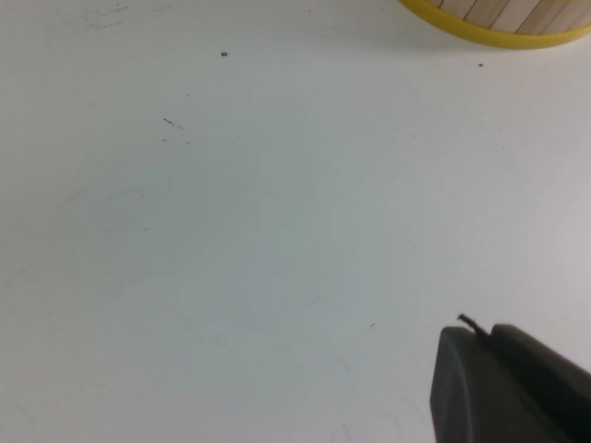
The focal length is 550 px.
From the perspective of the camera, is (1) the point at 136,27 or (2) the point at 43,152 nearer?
(2) the point at 43,152

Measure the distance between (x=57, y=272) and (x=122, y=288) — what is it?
0.04 m

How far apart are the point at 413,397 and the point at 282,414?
0.08 metres

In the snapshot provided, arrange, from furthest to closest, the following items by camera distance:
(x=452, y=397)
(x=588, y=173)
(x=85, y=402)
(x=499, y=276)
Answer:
1. (x=588, y=173)
2. (x=499, y=276)
3. (x=85, y=402)
4. (x=452, y=397)

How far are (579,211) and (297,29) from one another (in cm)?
22.2

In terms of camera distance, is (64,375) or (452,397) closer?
(452,397)

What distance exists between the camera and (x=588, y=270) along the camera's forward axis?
0.36 metres

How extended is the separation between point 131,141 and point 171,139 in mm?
25

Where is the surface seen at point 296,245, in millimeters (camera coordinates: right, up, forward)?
(1, -15, 340)

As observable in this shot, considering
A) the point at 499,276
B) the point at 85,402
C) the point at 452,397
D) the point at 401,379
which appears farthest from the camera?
the point at 499,276

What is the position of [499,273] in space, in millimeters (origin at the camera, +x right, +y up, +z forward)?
(126, -32, 352)

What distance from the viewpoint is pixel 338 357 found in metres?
0.32

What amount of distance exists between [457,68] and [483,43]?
1.13 inches

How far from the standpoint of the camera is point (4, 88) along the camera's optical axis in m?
0.35

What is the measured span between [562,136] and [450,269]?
127 millimetres

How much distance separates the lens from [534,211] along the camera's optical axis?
0.37 metres

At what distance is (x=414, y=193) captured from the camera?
0.36 meters

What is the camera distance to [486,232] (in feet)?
1.18

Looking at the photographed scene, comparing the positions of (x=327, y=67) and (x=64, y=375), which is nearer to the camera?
(x=64, y=375)

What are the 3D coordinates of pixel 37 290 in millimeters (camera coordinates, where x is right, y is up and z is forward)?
(-148, -39, 312)

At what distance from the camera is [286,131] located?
1.187 feet

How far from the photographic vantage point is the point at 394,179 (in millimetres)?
362

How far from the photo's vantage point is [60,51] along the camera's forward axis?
0.36 metres
